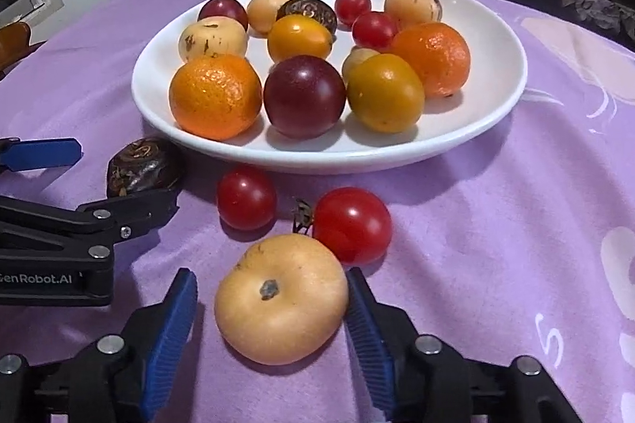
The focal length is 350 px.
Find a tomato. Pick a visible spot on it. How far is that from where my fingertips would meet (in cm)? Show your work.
Where the fingertips would meet: at (271, 286), depth ≈ 12.9 cm
Tomato: at (352, 224), depth ≈ 12.3 cm
Forward = object depth − fingertip depth = 12.3 − 12.9 = -0.6 cm
Right of the fingertips ≈ 2.8 cm
Down from the fingertips ≈ -2.4 cm
Total distance = √(forward² + right² + down²) = √((-0.6)² + 2.8² + (-2.4)²) = 3.7 cm
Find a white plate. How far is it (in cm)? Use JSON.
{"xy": [492, 90], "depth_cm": 15.9}
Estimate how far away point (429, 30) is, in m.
0.160
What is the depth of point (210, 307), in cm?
13.5
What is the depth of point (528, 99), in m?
0.173
